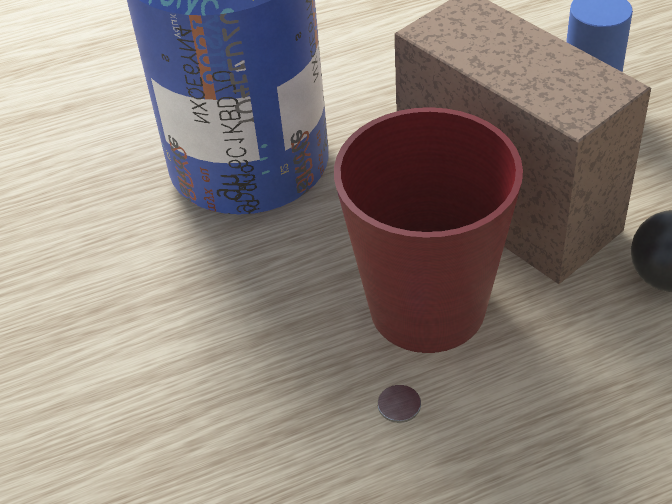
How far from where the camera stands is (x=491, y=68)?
0.500 metres

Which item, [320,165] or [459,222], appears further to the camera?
[320,165]

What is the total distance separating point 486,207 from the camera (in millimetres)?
499

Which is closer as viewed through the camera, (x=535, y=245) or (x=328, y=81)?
(x=535, y=245)

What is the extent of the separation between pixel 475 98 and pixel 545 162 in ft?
0.150

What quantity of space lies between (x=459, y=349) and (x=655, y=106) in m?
0.212

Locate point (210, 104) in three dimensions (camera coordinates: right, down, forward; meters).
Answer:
(-0.060, -0.071, 0.518)

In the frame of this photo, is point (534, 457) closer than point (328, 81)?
Yes

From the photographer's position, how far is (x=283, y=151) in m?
0.549

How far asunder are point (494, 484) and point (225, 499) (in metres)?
0.116

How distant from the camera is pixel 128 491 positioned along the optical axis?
470 mm

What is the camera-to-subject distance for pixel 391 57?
66.5cm

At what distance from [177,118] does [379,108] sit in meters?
0.144

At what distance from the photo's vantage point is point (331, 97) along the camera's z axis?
25.29 inches

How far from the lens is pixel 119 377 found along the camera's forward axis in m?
0.512

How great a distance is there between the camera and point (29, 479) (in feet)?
1.567

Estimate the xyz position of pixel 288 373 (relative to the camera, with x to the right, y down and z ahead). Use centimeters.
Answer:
(-2.2, 5.7, 50.7)
